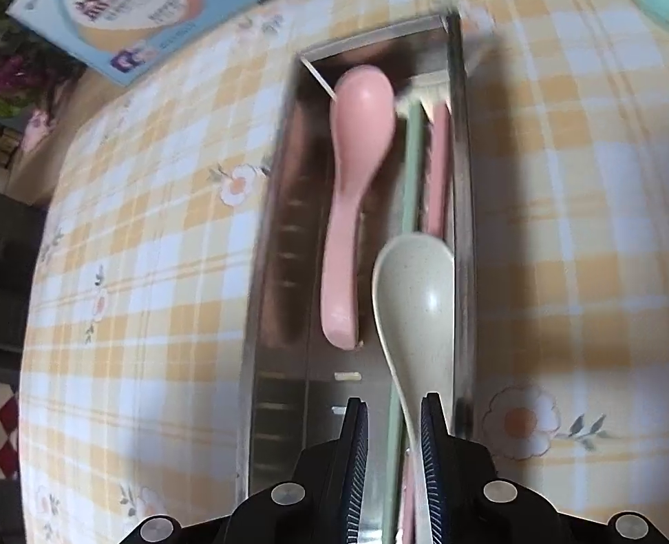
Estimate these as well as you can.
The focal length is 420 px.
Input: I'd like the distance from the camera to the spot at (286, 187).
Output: 0.203 m
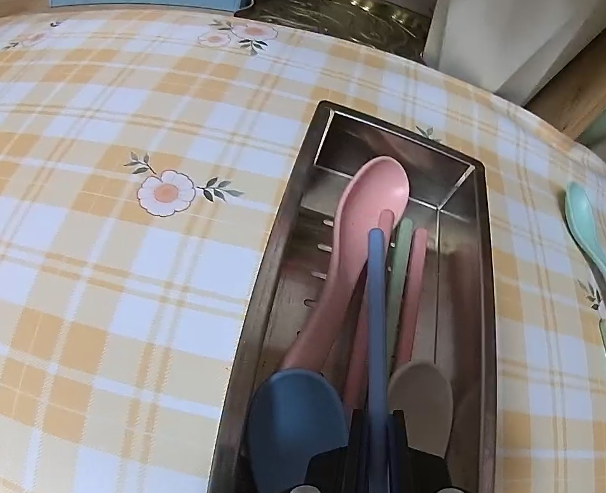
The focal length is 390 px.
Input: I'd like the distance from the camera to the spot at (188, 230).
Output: 0.185 m
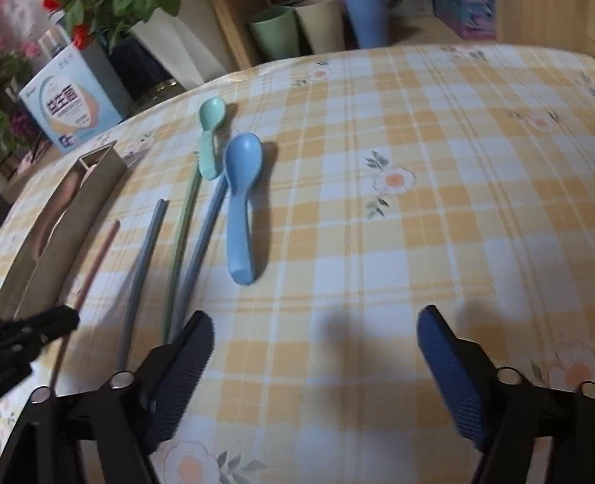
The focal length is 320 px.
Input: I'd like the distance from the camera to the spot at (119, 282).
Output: 0.241 m
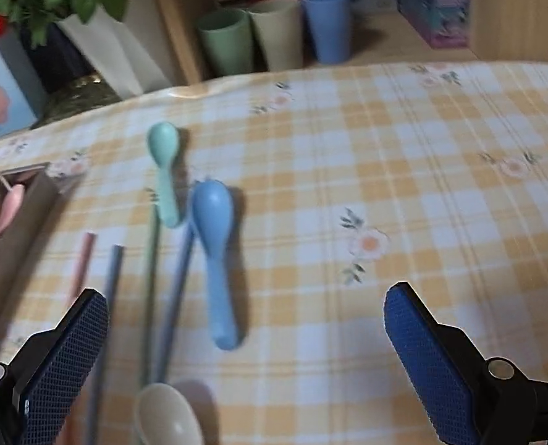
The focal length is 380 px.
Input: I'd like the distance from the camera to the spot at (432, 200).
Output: 0.296 m
